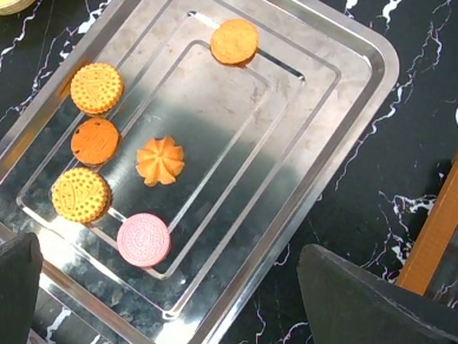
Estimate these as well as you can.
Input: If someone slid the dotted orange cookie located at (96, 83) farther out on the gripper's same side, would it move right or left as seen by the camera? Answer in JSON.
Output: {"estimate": "left"}
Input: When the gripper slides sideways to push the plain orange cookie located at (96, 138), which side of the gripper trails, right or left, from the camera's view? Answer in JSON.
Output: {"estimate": "right"}
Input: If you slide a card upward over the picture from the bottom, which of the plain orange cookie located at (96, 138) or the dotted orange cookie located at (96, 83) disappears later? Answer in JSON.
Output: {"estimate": "the dotted orange cookie"}
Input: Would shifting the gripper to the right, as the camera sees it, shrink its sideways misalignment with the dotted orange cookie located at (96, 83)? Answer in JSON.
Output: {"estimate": "no"}
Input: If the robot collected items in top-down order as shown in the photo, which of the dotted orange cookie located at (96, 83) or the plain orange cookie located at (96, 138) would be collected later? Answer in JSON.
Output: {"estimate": "the plain orange cookie"}
